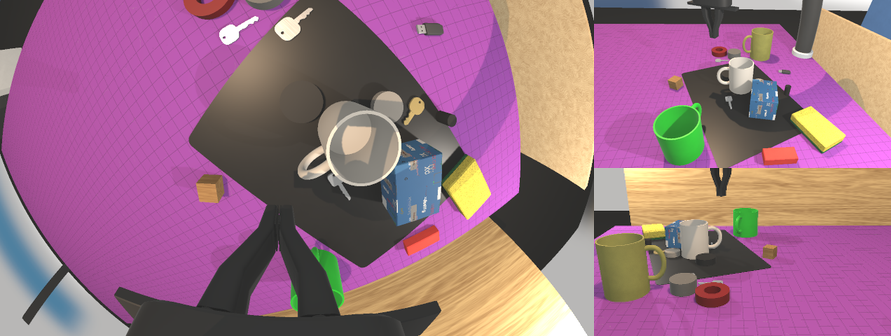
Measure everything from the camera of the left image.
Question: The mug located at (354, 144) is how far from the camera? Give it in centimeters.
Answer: Maybe 27.7 cm.

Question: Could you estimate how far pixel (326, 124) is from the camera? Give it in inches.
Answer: It's roughly 8.6 in from the lens.

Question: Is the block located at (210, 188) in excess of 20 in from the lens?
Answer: No

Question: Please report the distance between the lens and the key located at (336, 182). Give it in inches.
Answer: That's 11.7 in.

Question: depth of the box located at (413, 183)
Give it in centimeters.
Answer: Approximately 23.4 cm.

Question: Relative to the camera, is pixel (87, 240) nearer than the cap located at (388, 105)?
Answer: No

